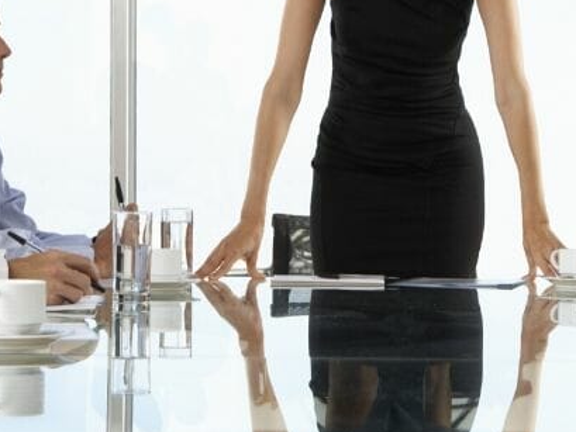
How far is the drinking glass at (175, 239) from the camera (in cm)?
266.4
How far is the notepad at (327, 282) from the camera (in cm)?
288.7
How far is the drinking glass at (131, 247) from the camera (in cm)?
233.2
